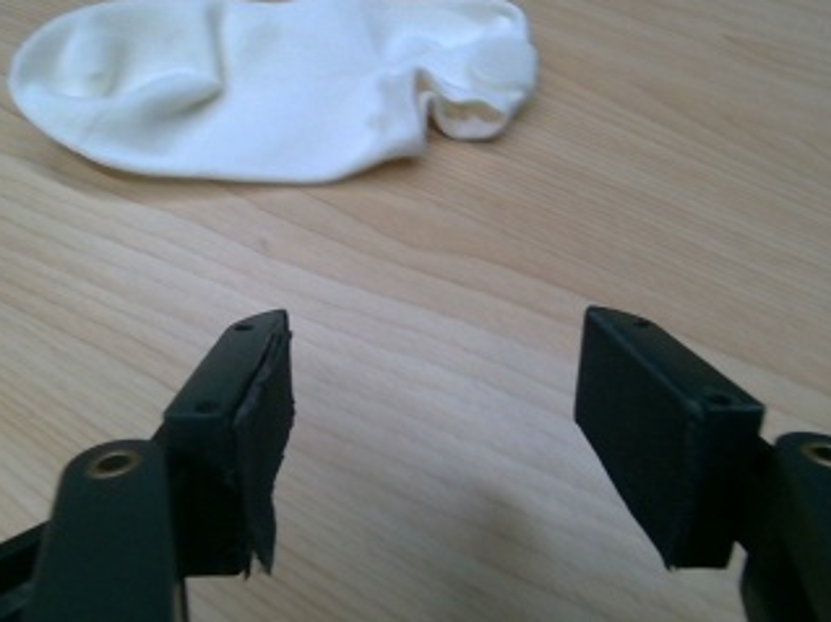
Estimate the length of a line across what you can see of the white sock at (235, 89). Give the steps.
Actual size ≈ 16.0 cm
Edges: (11, 89), (530, 89)
Size in pixels = 530 - 11 = 519 px
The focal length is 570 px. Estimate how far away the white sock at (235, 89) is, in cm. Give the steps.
Depth = focal length × actual size / size in pixels = 570 × 16.0 / 519 = 17.6 cm
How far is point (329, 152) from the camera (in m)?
0.18
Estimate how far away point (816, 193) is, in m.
0.18
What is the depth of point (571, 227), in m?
0.17
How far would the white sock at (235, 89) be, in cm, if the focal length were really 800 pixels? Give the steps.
Depth = focal length × actual size / size in pixels = 800 × 16.0 / 519 = 24.7 cm
